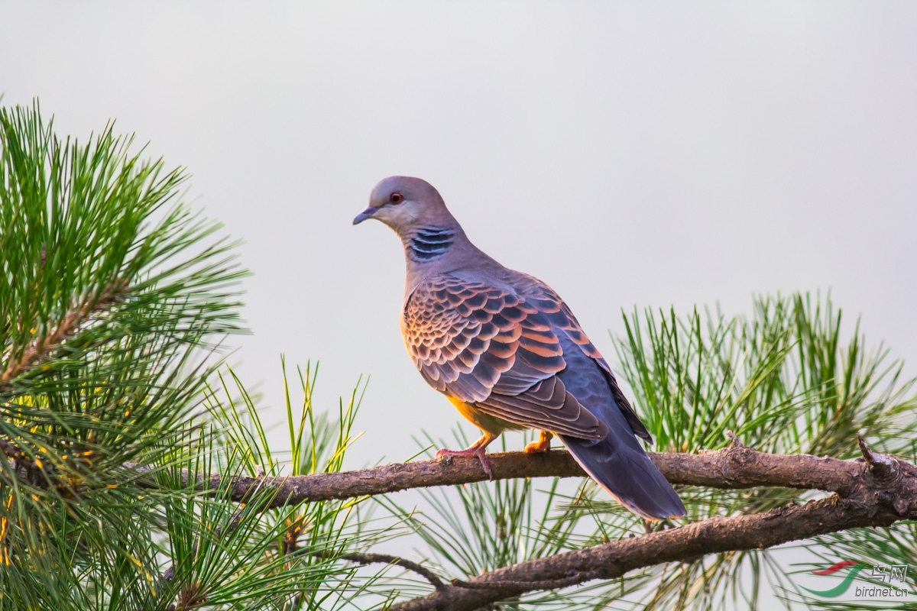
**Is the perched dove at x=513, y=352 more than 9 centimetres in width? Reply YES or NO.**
YES

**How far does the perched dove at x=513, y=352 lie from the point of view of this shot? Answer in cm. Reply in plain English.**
Approximately 92.3 centimetres.

